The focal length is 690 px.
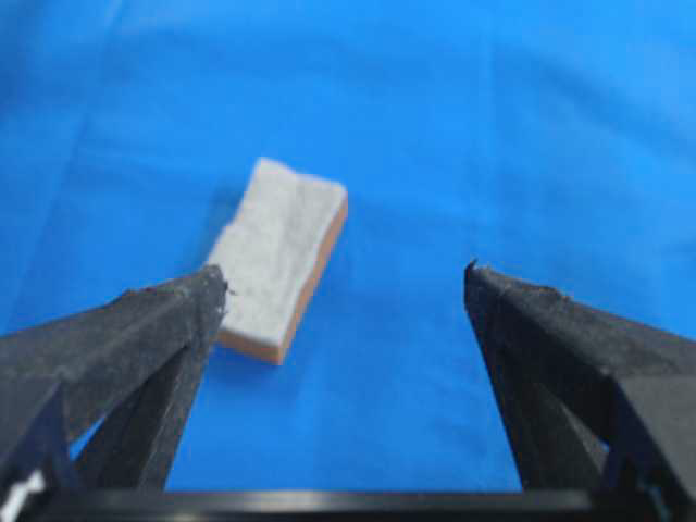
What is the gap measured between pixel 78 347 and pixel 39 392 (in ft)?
0.05

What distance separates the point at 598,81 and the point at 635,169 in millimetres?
86

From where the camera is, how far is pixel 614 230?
44.7 centimetres

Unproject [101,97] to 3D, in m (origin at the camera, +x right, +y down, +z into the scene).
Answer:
(-0.160, -0.109, 0.471)

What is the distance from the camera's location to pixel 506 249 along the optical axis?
433 millimetres

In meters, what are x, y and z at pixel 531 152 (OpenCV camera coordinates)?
(0.135, -0.071, 0.477)

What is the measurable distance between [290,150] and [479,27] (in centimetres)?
20.0

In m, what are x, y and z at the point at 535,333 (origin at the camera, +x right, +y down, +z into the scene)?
(0.034, 0.013, 0.118)

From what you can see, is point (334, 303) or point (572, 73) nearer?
point (334, 303)

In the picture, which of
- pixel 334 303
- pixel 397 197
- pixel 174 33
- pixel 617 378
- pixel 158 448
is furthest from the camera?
pixel 174 33

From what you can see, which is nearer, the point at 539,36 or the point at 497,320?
the point at 497,320

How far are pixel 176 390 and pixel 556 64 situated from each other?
0.47m

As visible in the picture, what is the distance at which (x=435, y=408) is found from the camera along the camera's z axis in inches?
14.79

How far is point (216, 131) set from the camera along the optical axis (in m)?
0.46

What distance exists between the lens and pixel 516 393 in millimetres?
135

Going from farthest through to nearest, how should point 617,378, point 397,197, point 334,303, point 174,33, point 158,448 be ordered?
point 174,33, point 397,197, point 334,303, point 158,448, point 617,378

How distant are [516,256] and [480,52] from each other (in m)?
0.18

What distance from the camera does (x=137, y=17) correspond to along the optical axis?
515mm

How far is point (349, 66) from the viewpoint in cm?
50.8

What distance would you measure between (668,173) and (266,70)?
29.1cm

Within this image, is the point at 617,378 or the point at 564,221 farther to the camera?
the point at 564,221

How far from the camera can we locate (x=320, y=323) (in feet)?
1.30

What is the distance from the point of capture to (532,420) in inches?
5.13
